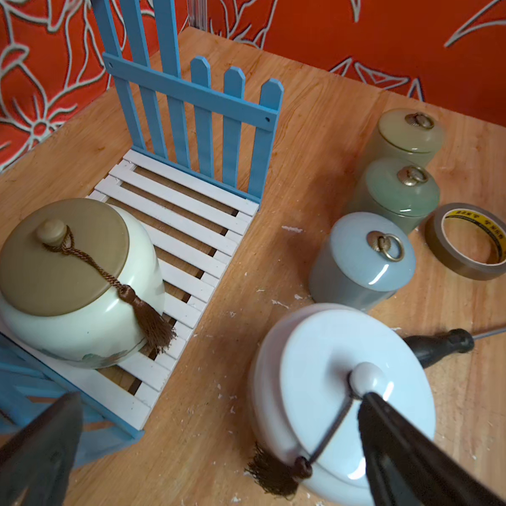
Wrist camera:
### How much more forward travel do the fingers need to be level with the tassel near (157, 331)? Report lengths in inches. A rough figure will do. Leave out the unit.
5

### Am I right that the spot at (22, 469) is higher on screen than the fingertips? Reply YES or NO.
NO

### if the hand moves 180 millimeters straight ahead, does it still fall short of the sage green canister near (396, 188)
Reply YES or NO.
YES

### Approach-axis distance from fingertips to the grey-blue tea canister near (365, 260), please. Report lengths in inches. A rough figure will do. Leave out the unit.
6

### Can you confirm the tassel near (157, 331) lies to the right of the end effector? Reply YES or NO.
NO

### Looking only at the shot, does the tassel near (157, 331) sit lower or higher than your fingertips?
higher

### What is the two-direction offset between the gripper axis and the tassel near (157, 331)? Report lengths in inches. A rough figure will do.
2 to the left, 3 down

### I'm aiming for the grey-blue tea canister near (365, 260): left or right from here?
right

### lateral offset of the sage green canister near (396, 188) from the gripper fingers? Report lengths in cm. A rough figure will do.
19 to the right

